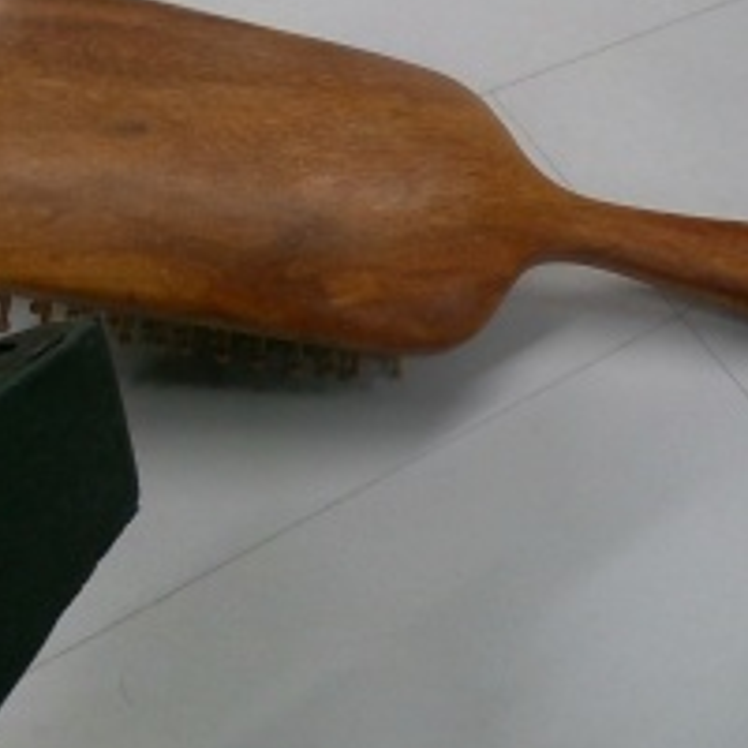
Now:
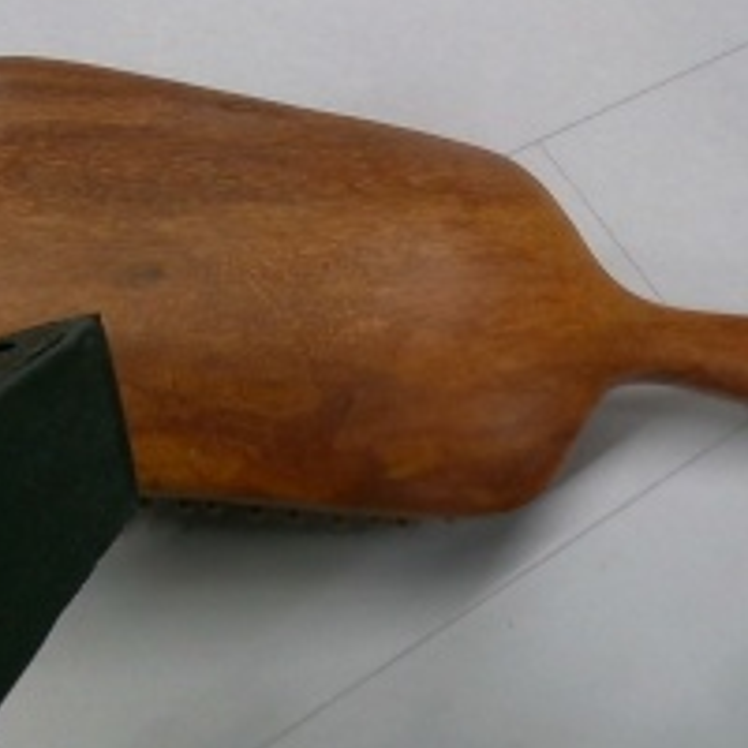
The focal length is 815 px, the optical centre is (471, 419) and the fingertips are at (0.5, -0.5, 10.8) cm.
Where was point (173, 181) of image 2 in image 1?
[160, 63]
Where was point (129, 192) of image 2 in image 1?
[121, 68]
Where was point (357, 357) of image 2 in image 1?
[308, 204]
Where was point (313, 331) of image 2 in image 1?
[271, 182]
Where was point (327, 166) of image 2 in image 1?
[291, 65]
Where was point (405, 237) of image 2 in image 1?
[355, 119]
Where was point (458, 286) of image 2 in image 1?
[399, 157]
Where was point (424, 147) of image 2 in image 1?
[376, 60]
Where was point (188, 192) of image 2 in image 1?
[171, 72]
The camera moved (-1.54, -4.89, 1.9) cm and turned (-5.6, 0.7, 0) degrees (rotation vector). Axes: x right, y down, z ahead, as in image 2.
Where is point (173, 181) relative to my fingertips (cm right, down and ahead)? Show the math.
Same point in image 1: (160, 63)
Lens distortion: small
Corrected for the turn = (160, 63) rotated by (5.6, -0.7, 0) degrees = (133, -38)
Shift in y = -38 - 181 = -219 px
Pixels from centre = -38 - 419 = -457 px
Depth = (focal length × move down - pixels from centre × move ahead) / shift = (815 × (-4.89) - (-457) × 1.9) / (-219) = (-3985.35 - (-868.3)) / (-219) = -3117.05 / (-219) = 14.2 cm
Right of the camera = (x - centre x) × depth / focal length = (173 - 471) × 14.2 / 815 = -5.2 cm
Down from the camera = (y - centre y) × depth / focal length = (181 - 419) × 14.2 / 815 = -4.1 cm
Offset = (right, down, depth) - fingertips = (-5.2, -4.1, 14.2) - (0.5, -0.5, 10.8) = (-5.7, -3.6, 3.4) cm
Between the fingers? no
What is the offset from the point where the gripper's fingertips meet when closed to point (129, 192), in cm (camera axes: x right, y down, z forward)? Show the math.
Same point in image 1: (121, 68)
Lens distortion: small
Corrected for the turn = (121, 68) rotated by (5.6, -0.7, 0) degrees = (92, -33)
Shift in y = -33 - 192 = -225 px
Pixels from centre = -33 - 419 = -452 px
Depth = (focal length × move down - pixels from centre × move ahead) / shift = (815 × (-4.89) - (-452) × 1.9) / (-225) = (-3985.35 - (-858.8)) / (-225) = -3126.55 / (-225) = 13.9 cm
Right of the camera = (x - centre x) × depth / focal length = (129 - 471) × 13.9 / 815 = -5.8 cm
Down from the camera = (y - centre y) × depth / focal length = (192 - 419) × 13.9 / 815 = -3.9 cm
Offset = (right, down, depth) - fingertips = (-5.8, -3.9, 13.9) - (0.5, -0.5, 10.8) = (-6.3, -3.4, 3.1) cm
Between the fingers? no
